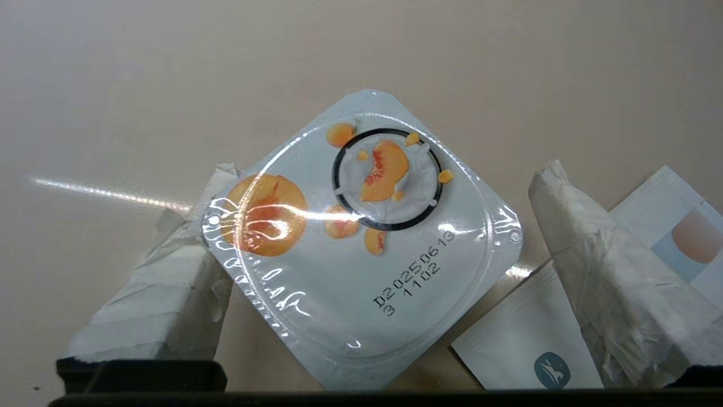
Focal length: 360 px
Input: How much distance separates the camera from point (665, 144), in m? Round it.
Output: 0.17 m
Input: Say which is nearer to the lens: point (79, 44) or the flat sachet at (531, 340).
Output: the flat sachet at (531, 340)
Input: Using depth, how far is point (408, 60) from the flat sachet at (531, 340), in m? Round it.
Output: 0.14 m
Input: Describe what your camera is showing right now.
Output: A pale package with orange fruit pictures and a printed date sits between two gripper fingers wrapped in white material, with white packets to the right on a beige surface.
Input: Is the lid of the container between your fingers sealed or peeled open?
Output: The lid is sealed shut.
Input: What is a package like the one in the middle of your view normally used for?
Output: Holding food
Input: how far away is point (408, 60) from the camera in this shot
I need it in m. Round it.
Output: 0.18 m
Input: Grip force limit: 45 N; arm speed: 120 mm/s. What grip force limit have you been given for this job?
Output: 45 N
